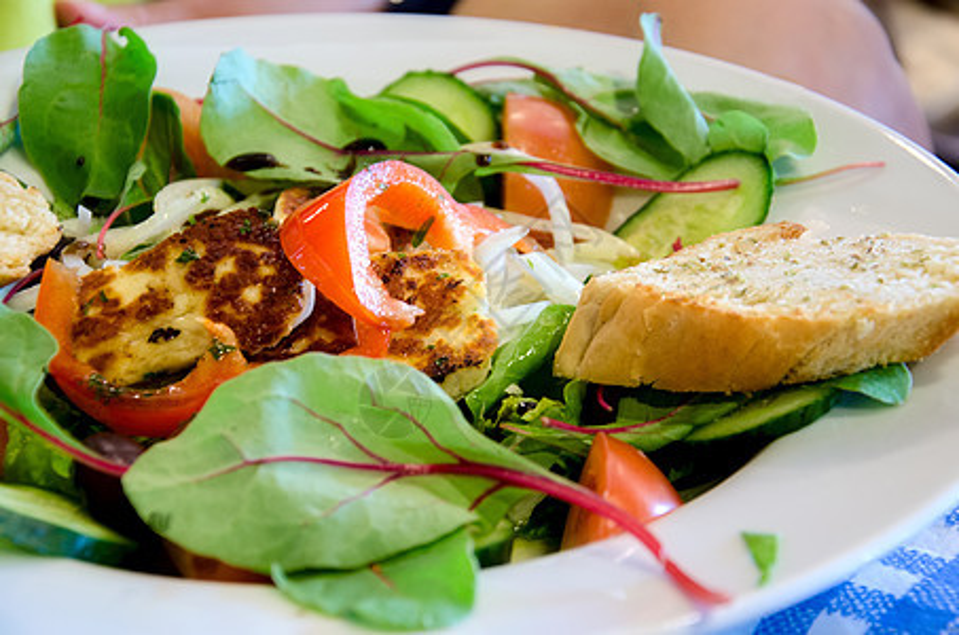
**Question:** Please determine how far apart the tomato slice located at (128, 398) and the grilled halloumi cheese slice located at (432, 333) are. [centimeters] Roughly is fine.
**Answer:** roughly 7 cm

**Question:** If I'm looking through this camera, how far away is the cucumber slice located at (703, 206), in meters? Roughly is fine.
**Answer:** roughly 0.41 m

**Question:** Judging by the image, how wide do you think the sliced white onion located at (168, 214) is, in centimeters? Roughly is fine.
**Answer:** roughly 1 cm

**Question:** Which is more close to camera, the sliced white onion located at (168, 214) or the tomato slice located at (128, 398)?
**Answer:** the tomato slice

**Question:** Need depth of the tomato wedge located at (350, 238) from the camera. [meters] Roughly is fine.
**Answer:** roughly 0.33 m

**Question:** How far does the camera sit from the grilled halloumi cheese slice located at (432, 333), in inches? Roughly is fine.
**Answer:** roughly 13 in

